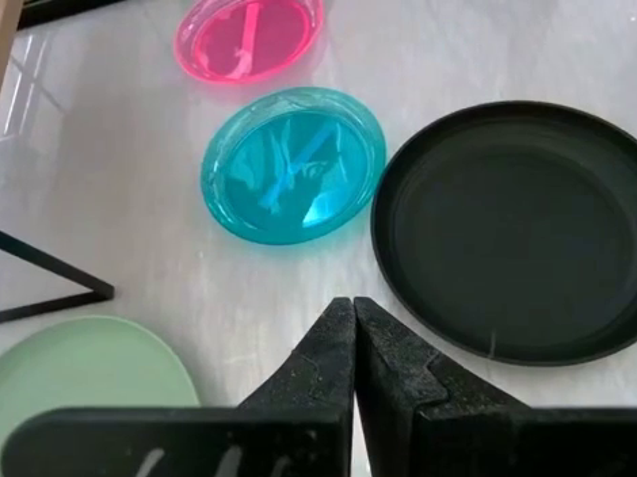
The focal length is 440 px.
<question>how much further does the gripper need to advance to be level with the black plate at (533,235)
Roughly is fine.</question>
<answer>19cm in the pointing direction.</answer>
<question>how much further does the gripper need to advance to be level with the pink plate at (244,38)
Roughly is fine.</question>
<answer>41cm in the pointing direction.</answer>
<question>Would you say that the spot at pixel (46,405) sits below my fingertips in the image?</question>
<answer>Yes.</answer>
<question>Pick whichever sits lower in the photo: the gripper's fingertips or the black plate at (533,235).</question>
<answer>In the photo, the gripper's fingertips appear lower than the black plate at (533,235).</answer>
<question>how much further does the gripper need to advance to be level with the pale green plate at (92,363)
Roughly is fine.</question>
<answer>18cm in the pointing direction.</answer>
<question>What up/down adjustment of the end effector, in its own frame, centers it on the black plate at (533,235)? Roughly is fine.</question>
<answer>Move the gripper 4cm down.</answer>
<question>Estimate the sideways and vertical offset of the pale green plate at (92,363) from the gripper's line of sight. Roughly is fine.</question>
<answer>Translate 18cm left and 14cm down.</answer>
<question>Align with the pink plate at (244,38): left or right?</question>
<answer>Looks like left.</answer>
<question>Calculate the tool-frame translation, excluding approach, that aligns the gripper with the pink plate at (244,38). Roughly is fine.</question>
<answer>It's 9cm left and 11cm up in the gripper's frame.</answer>
